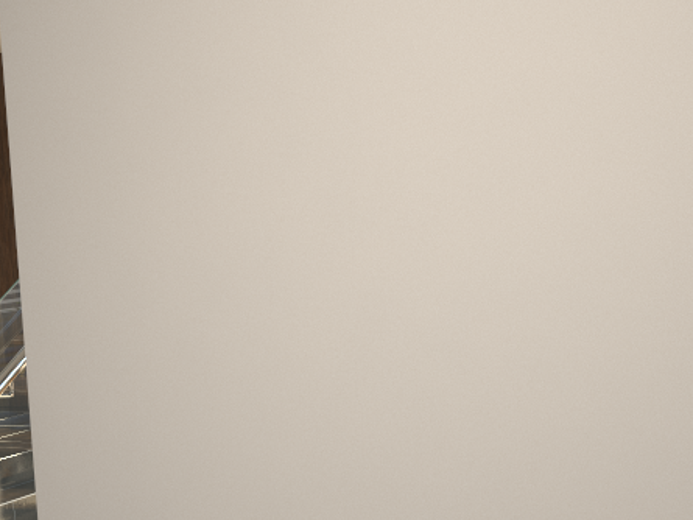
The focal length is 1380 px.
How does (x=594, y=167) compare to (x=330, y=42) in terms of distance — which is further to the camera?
(x=330, y=42)

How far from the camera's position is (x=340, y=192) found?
56 cm

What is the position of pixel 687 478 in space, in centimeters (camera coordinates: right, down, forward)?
(12, 8, 51)

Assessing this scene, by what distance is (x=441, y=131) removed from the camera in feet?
1.78

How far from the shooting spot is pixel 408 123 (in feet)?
1.80

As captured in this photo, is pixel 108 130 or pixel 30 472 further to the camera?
pixel 30 472

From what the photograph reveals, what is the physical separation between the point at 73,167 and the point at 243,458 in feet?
0.50

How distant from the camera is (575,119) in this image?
1.70ft

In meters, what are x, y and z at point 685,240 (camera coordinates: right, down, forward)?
(0.12, -0.01, 0.50)

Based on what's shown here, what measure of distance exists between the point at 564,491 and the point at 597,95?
0.15 m

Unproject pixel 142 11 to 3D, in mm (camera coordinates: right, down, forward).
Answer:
(-90, -110, 601)

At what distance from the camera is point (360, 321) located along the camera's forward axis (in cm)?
56

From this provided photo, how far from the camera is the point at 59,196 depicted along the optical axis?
2.07 feet

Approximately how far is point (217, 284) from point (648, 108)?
7.8 inches

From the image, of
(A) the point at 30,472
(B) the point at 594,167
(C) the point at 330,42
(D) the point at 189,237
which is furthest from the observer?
(A) the point at 30,472

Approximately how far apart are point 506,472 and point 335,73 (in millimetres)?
171

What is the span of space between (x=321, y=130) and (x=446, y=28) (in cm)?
7

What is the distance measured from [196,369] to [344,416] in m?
0.07

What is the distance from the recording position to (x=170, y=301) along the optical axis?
606 mm

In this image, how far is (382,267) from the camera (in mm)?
558

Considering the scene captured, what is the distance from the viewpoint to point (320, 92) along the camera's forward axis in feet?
1.85

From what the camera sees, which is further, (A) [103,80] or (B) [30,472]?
(B) [30,472]

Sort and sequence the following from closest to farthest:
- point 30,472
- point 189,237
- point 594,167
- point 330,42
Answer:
point 594,167 → point 330,42 → point 189,237 → point 30,472
